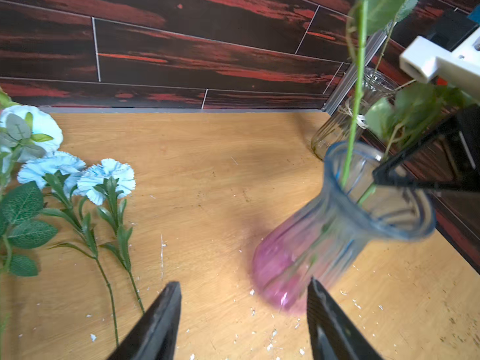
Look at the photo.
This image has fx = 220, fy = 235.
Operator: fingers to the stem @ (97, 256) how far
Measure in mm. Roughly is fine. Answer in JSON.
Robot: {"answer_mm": 258}
